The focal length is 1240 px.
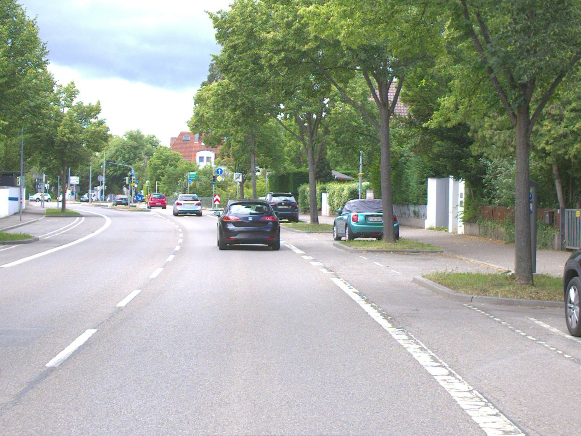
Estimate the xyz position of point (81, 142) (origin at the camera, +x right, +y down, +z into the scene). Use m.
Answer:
(-13.39, -4.83, 79.73)

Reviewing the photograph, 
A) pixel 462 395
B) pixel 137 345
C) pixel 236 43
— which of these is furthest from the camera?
pixel 236 43

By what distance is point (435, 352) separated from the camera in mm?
12370

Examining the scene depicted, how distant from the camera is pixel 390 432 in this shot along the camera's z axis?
8.20 metres

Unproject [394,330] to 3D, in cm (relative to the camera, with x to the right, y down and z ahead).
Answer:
(120, 128, 1430)

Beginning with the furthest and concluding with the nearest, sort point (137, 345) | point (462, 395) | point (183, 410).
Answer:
point (137, 345)
point (462, 395)
point (183, 410)

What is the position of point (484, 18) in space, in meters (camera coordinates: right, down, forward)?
(3.35, -3.42, 21.52)

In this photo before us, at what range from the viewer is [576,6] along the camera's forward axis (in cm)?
1755

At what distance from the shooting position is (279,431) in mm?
8239

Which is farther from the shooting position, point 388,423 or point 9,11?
point 9,11

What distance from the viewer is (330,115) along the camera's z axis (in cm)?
5540

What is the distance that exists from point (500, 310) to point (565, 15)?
4.20m

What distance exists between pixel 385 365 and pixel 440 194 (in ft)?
129

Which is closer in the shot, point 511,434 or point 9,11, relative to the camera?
point 511,434

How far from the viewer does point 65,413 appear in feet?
28.4

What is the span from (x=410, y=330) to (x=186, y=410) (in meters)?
5.90

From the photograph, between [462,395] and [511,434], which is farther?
[462,395]

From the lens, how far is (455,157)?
43.1m

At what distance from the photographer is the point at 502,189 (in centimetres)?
4138

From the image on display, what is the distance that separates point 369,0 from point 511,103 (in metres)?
2.74

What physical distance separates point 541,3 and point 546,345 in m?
6.18

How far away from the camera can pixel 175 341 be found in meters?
13.1

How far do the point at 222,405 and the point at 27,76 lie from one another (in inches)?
1241
